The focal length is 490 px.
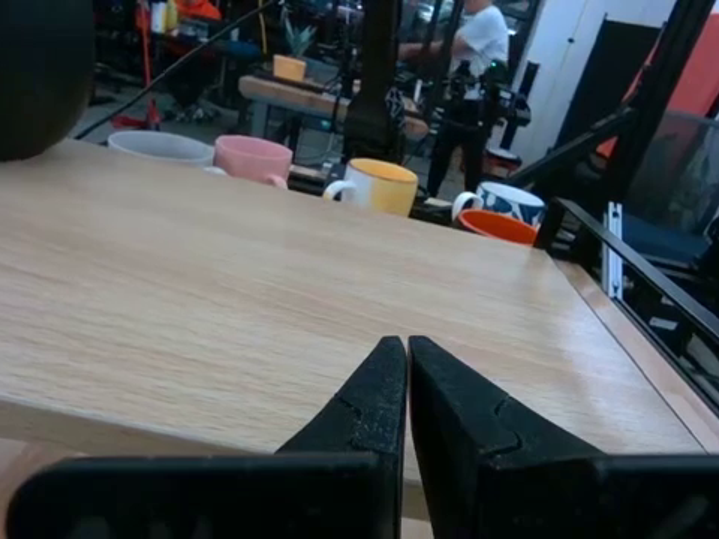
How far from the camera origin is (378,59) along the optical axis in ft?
2.087

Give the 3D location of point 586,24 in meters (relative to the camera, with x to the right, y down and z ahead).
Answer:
(2.215, -2.391, 4.695)

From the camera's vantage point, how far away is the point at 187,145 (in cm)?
58.9

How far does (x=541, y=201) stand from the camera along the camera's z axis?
60.5 centimetres

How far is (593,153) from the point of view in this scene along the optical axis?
78.9 cm

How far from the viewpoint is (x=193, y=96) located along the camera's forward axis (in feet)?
14.785

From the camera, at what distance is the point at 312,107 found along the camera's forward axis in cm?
203.2

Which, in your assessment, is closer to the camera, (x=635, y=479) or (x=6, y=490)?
(x=635, y=479)

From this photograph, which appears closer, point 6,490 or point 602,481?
point 602,481

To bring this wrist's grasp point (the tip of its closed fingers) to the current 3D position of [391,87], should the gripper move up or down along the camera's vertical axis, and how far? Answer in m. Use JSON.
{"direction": "up", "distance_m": 0.268}

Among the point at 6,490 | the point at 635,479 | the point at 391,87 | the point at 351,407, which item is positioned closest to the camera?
the point at 635,479

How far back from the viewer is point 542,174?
765 millimetres

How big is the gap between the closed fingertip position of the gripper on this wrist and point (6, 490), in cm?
26.7

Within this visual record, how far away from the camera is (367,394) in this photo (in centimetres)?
7.5

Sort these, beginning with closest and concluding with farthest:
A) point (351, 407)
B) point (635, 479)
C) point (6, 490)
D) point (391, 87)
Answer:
point (635, 479)
point (351, 407)
point (6, 490)
point (391, 87)

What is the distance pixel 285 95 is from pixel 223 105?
284.3cm

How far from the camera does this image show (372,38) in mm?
619

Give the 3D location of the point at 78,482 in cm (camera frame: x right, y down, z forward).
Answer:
(-2.0, 1.6, 3.5)

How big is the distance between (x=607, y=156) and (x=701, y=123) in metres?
2.650

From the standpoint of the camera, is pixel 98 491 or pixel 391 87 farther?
pixel 391 87

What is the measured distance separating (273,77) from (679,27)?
6.142ft

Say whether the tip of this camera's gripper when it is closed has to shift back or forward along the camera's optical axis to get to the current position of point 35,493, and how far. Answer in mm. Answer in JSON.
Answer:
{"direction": "back", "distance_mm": 74}

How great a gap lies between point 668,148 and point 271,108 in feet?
7.778

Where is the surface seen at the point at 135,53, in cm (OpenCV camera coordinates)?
(-203.6, -196.8, 439.2)

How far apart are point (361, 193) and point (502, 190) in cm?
18.0

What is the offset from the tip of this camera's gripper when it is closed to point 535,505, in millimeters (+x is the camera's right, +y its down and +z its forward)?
(6, 2, -64)

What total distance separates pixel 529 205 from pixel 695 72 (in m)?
3.623
